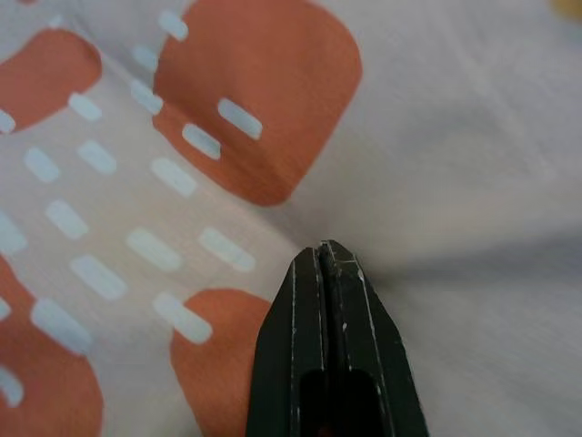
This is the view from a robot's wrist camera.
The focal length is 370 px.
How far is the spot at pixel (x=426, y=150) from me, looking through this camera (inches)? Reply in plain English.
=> Its depth is about 3.6 in.
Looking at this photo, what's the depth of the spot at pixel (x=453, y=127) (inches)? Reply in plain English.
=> Roughly 3.5 in.
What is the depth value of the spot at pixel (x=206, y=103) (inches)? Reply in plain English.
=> Somewhere near 4.3 in.
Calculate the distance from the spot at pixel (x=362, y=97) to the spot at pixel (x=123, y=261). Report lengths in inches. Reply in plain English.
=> 3.2 in
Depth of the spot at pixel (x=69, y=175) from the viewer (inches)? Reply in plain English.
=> Close to 4.4 in.
